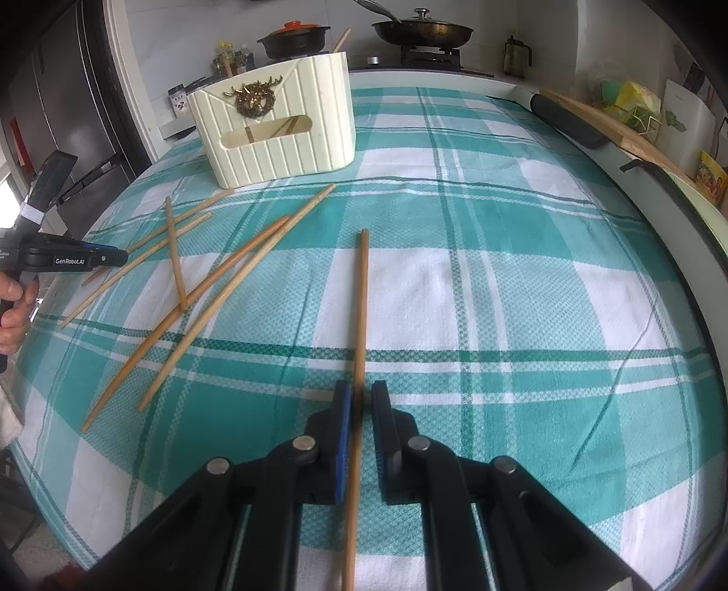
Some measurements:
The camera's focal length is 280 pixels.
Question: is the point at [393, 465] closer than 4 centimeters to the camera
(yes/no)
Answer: no

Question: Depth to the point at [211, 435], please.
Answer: 12.0 centimeters

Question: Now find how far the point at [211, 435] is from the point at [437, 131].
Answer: 41.6 centimeters

